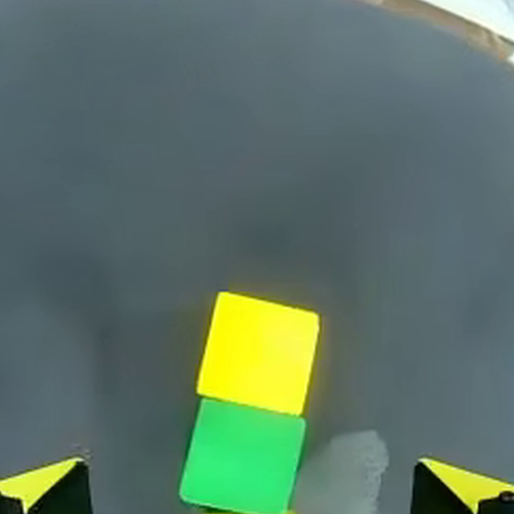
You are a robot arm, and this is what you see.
### Width across the green cube @ (246, 447), please. [centimeters]
2.9 cm

### How much is the distance from the green cube @ (246, 447) to the yellow cube @ (261, 341)? [centimeters]
2.9 cm

### To grasp the yellow cube @ (261, 341), what opening width is needed? [centimeters]
2.9 cm

### Depth reading at the green cube @ (246, 447)? [centimeters]
11.4 cm

